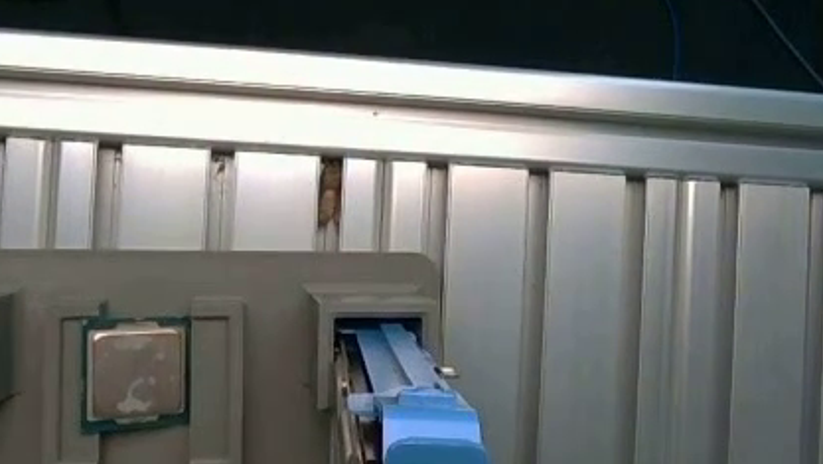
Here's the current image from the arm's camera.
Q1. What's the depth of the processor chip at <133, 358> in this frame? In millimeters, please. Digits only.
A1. 263

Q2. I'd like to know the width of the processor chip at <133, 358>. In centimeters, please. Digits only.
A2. 3.3

